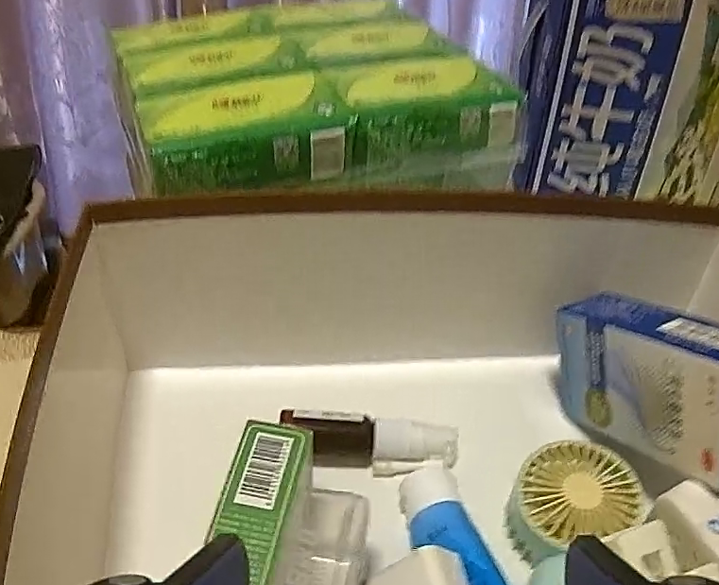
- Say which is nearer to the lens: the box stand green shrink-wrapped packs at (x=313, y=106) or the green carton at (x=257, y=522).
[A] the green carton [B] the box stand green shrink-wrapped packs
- A
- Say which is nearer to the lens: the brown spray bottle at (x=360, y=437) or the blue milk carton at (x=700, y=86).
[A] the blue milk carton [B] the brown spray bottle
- B
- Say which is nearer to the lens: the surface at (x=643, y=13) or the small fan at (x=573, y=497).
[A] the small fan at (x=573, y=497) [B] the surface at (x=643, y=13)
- A
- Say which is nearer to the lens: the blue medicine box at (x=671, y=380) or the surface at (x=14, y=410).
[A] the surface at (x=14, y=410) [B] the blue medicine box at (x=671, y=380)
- B
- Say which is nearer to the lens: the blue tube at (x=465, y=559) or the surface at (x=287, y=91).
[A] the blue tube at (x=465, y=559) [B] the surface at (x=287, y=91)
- A
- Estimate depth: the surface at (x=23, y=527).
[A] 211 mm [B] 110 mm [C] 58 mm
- A
